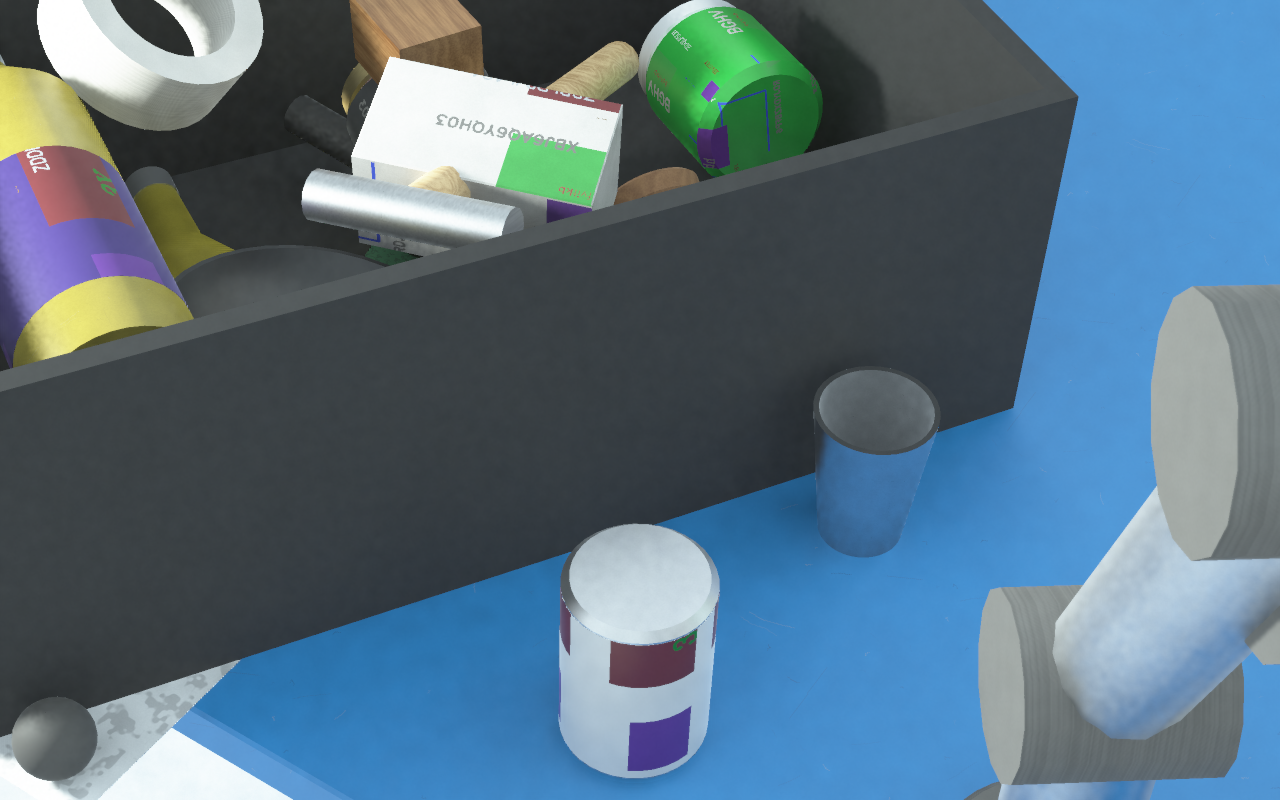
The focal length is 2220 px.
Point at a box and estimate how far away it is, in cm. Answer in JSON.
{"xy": [490, 143], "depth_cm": 114.0}
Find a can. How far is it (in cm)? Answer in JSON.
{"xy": [636, 649], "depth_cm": 100.5}
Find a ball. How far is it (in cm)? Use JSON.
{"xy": [54, 739], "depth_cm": 103.9}
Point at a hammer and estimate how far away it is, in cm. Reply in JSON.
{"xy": [442, 188], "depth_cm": 111.1}
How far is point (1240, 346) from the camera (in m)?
0.624
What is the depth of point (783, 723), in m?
1.105
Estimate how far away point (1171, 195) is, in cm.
142.0
